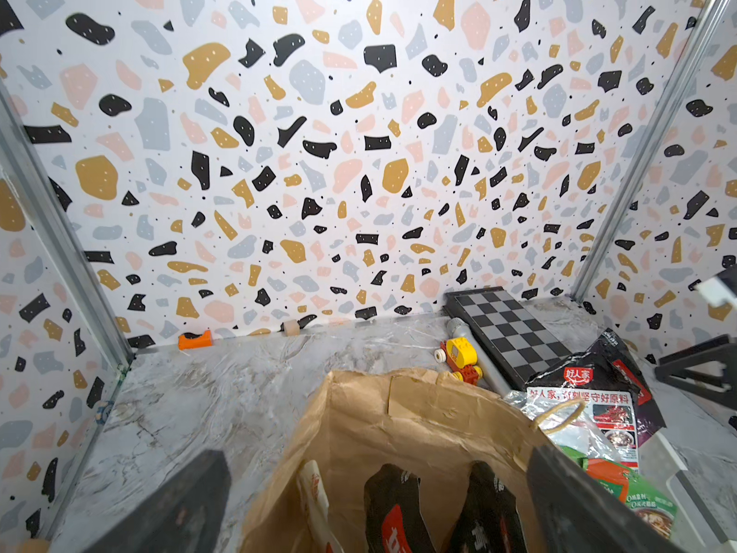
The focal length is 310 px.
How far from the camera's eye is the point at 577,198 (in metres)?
0.77

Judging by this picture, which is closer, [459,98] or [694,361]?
[694,361]

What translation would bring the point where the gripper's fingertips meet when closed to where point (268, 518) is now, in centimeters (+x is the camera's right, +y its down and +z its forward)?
(-6.3, 8.2, 9.0)

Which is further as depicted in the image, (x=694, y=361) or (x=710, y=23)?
(x=710, y=23)

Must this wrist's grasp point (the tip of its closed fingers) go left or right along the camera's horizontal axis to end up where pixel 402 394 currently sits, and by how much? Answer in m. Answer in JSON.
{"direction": "right", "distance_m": 0.026}

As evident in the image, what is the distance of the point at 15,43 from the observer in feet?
1.33

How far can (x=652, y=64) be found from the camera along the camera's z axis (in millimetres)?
645

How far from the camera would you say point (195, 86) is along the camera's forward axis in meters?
0.48

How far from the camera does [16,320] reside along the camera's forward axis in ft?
1.44

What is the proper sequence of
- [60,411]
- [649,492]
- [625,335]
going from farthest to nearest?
[625,335] → [60,411] → [649,492]

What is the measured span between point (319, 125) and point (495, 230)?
473 millimetres

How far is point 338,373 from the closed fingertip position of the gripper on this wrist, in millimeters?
167

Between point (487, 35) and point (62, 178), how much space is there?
71.5 cm

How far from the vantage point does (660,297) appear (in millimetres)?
730

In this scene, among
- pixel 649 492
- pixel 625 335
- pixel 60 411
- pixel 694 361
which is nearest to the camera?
pixel 694 361

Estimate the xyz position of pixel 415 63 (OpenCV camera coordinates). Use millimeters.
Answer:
(82, -341, 542)

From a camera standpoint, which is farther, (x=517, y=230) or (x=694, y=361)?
(x=517, y=230)

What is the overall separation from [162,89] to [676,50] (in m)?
0.98

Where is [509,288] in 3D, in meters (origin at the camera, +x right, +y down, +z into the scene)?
(0.406, 0.035, 0.870)

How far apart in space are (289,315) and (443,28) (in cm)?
59.9

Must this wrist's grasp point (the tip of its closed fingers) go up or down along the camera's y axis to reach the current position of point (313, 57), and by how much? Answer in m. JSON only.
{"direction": "up", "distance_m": 0.373}

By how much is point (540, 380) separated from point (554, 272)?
518 mm

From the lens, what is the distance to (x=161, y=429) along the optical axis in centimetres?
51.0

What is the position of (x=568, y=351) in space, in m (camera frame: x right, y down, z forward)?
(0.437, 0.154, 0.654)

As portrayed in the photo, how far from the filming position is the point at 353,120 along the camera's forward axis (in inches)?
21.97

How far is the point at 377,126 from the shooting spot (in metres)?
0.57

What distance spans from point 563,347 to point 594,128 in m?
0.47
